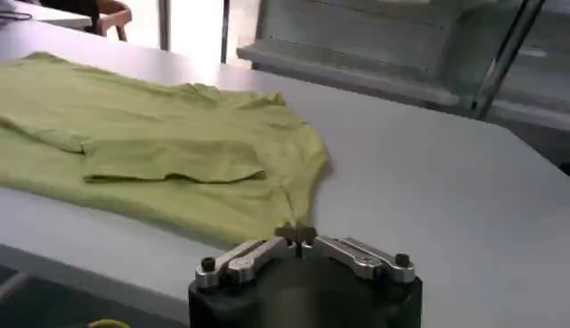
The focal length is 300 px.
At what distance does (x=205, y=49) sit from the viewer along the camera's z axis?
6.089ft

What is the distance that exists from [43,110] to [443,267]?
1.502 ft

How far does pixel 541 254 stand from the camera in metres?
0.281

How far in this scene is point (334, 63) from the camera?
1.249m

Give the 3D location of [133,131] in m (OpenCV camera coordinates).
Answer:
(-0.176, -0.043, 0.332)

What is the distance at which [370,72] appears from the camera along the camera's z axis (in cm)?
123.3

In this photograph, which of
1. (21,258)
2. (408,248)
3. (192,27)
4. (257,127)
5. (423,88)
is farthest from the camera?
(192,27)

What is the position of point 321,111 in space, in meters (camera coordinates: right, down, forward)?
(0.058, -0.103, 0.526)

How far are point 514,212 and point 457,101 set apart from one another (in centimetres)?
95.5

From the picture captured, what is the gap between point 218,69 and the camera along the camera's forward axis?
2.153ft

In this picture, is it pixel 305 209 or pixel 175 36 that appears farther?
pixel 175 36

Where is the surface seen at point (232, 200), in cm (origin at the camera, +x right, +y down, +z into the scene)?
(-5.0, 2.8, 26.7)

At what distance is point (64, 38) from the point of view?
2.174ft

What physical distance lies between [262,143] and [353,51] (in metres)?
1.278

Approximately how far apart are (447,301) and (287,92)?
47.1cm

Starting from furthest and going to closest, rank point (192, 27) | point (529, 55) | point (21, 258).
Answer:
1. point (192, 27)
2. point (529, 55)
3. point (21, 258)

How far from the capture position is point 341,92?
66.4cm

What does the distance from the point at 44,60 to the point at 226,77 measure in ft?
1.023

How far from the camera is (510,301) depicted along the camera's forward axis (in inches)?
8.82

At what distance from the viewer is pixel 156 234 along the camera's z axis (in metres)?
0.223

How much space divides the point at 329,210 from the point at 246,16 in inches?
63.58

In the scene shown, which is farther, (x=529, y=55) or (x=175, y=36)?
(x=175, y=36)
